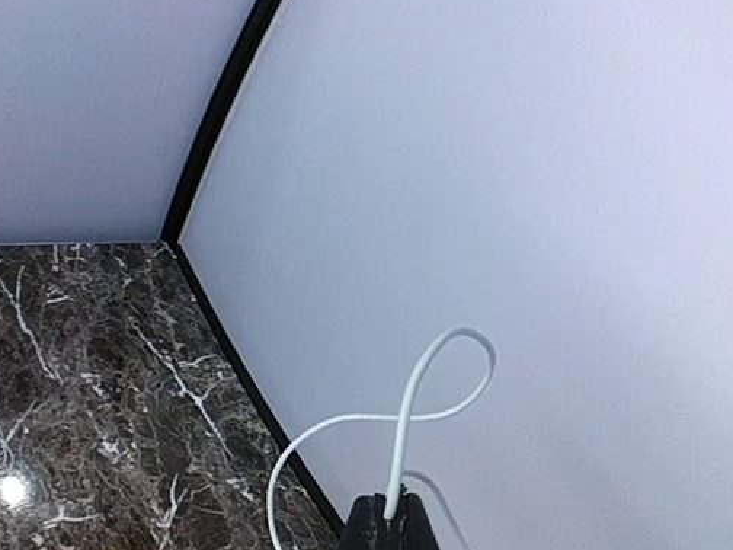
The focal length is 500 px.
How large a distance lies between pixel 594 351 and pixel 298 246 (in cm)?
42.7

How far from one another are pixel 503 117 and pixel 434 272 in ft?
0.611

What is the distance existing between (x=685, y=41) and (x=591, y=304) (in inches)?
10.30

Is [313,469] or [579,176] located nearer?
[579,176]

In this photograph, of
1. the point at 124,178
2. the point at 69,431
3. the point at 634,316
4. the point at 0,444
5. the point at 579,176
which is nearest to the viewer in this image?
the point at 634,316

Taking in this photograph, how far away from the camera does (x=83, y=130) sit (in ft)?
2.308

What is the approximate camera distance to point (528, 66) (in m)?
0.458

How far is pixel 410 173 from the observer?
56.7cm

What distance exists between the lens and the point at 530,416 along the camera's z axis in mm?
479

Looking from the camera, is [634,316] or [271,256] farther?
[271,256]

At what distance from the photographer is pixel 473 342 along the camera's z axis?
522 millimetres

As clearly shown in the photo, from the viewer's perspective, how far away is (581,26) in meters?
0.414

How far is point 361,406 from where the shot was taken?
0.637 metres

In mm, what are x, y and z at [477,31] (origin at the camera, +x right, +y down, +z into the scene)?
(121, -268, 494)

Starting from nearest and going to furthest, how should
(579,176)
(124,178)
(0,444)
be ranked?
(579,176) → (0,444) → (124,178)

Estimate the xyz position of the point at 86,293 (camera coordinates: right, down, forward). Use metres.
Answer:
(-0.454, 0.032, 0.723)

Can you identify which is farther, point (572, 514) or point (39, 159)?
point (39, 159)

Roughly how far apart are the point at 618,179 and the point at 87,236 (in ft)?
2.896

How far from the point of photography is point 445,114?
53.0cm

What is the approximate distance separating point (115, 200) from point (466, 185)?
2.160 feet

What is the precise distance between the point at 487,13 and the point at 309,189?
33.8 centimetres

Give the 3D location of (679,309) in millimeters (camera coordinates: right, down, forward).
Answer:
(272, 31, 374)

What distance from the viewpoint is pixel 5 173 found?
65.4 centimetres
